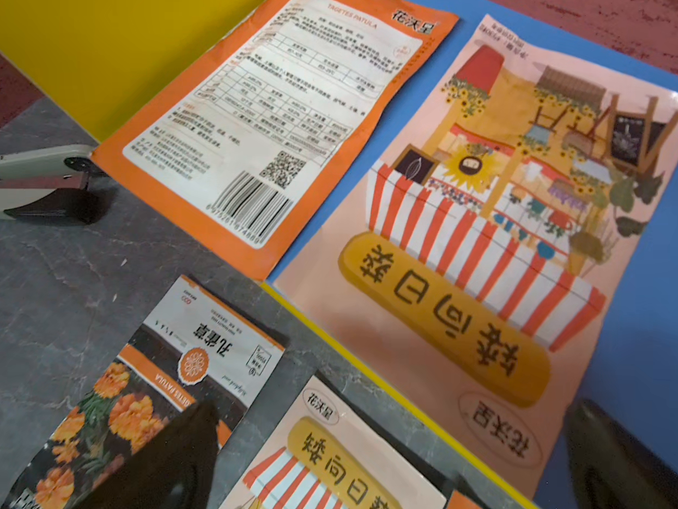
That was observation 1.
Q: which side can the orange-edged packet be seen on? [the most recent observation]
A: left
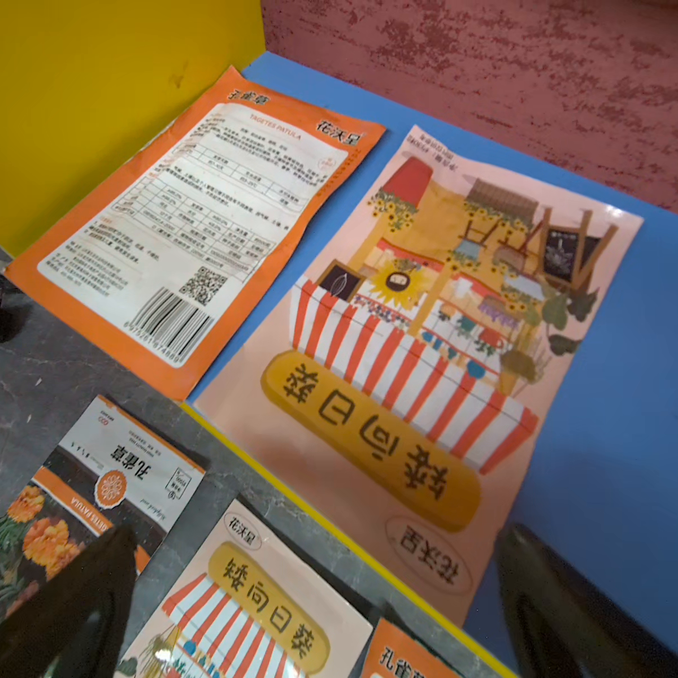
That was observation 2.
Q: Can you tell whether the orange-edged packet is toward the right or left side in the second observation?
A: left
